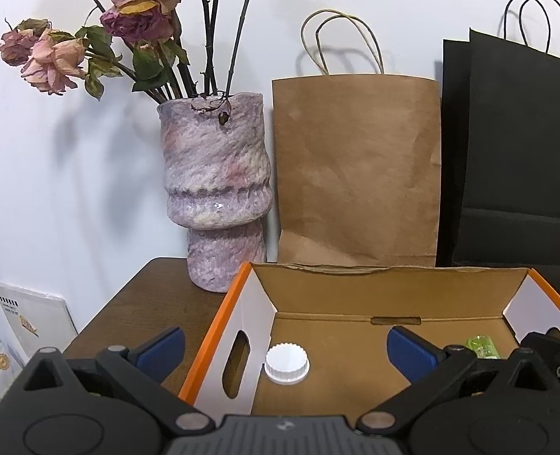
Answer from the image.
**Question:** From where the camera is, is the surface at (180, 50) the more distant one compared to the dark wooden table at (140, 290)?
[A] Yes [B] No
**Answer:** [B] No

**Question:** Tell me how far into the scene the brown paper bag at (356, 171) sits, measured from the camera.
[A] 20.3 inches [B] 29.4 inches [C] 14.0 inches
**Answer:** [C] 14.0 inches

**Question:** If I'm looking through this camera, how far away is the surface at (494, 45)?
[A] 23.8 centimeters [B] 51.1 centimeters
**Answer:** [A] 23.8 centimeters

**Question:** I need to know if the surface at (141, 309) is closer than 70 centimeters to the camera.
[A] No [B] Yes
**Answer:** [B] Yes

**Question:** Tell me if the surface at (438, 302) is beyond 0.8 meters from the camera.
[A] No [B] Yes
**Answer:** [A] No

